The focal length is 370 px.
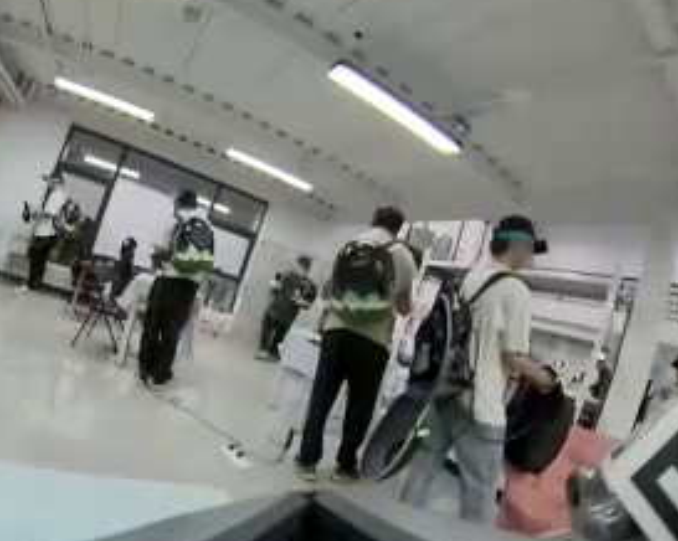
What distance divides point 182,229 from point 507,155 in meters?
2.938

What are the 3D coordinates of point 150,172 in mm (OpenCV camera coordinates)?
(-2431, -1338, 4504)

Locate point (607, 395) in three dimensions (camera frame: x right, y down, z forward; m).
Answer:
(2.175, 0.940, 2.579)

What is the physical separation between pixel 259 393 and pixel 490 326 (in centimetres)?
248.6

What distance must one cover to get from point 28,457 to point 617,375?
3843mm

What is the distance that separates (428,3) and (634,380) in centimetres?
298.3

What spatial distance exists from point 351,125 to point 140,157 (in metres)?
2.764

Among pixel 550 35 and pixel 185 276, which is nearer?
pixel 550 35

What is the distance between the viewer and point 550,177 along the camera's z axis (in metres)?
3.425

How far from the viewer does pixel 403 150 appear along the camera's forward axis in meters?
3.961

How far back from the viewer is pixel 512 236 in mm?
1709

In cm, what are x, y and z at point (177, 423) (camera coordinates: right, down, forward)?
(-104.2, 98.1, 214.4)

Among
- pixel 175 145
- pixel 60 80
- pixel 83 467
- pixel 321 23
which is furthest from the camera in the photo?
pixel 175 145

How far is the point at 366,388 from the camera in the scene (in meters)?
2.061

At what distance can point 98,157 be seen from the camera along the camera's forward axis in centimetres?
425.0

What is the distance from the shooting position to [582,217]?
12.724 feet

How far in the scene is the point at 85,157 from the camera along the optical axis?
417.7cm

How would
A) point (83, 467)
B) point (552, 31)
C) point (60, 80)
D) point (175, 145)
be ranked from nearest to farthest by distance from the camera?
1. point (83, 467)
2. point (552, 31)
3. point (60, 80)
4. point (175, 145)

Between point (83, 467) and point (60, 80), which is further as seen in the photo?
point (60, 80)

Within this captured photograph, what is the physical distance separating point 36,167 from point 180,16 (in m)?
3.080

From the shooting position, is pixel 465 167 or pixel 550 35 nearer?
pixel 550 35

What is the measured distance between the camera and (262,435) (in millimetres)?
2402

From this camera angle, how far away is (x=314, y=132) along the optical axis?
4.195 metres
